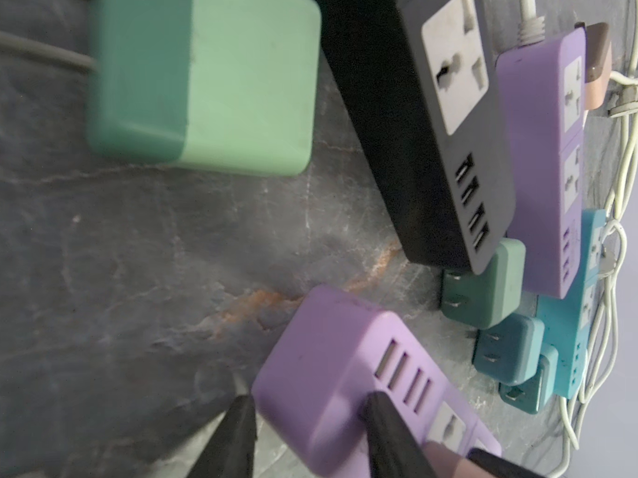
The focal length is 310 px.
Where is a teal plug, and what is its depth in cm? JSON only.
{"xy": [479, 298], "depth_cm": 16.0}
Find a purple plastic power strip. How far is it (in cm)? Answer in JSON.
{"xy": [537, 70], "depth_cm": 17.0}
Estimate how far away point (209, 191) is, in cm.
9.0
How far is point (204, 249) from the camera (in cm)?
9.1
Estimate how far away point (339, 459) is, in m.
0.090
